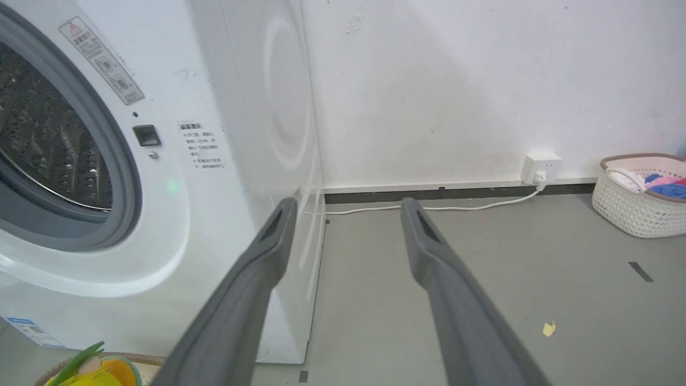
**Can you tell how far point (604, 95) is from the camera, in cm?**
70.9

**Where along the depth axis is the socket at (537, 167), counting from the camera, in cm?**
80.6

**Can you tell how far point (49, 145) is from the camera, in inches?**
18.5

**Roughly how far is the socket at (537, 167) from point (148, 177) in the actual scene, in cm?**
97.8

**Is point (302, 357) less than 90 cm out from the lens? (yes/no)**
yes

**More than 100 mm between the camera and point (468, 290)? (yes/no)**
no

